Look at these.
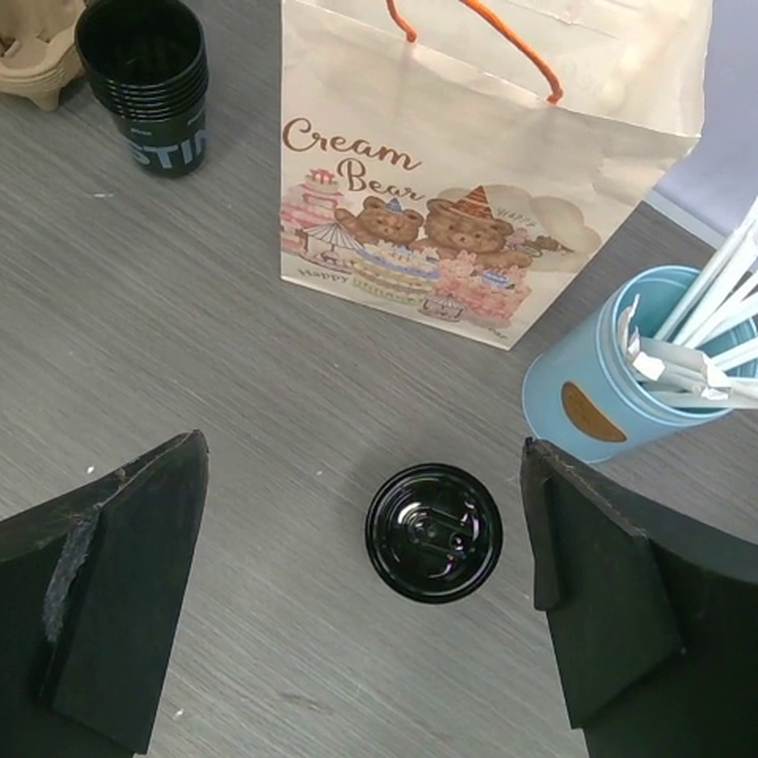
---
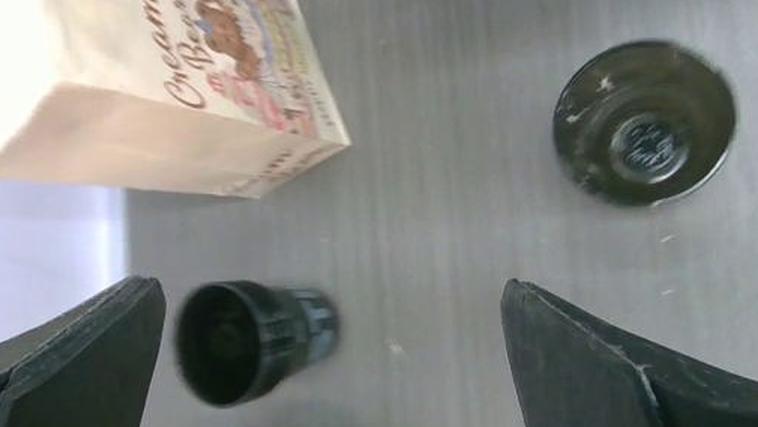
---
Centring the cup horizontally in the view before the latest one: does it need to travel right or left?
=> left
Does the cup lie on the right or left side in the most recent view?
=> left
